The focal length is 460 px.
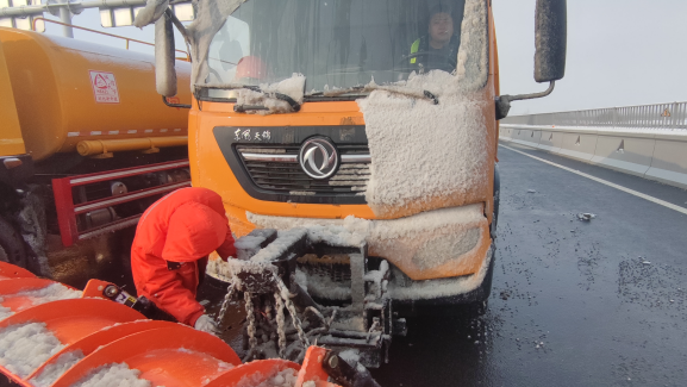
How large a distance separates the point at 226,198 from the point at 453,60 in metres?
1.78

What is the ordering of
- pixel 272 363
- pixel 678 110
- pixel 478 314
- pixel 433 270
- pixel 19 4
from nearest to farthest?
pixel 272 363 < pixel 433 270 < pixel 478 314 < pixel 678 110 < pixel 19 4

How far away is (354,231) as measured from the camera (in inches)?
108

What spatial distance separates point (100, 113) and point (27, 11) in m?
16.1

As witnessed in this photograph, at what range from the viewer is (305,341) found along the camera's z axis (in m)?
2.23

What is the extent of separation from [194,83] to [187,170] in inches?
148

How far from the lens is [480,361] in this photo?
3.02 m

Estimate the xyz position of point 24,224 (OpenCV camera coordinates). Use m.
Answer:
(-2.88, 0.29, 4.35)

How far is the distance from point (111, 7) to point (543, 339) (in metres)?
18.3

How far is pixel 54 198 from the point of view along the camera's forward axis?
4.78m

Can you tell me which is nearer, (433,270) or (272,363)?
(272,363)

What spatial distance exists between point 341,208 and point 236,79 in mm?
1283

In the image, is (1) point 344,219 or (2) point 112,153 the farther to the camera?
(2) point 112,153

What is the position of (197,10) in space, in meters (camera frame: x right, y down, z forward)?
(-1.10, -1.39, 3.61)

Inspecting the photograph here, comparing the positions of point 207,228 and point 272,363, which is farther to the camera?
point 207,228

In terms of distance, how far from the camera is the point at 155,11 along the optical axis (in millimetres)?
3378

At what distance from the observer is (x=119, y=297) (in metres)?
2.42

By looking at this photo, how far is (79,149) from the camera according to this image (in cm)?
517

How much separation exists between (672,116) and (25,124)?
628 inches

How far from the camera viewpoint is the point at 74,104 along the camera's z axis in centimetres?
488

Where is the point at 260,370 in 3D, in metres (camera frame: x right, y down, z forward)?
(-0.27, 0.58, 1.50)

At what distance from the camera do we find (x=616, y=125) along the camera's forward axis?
56.5 ft

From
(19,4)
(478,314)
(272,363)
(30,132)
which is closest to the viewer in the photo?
(272,363)
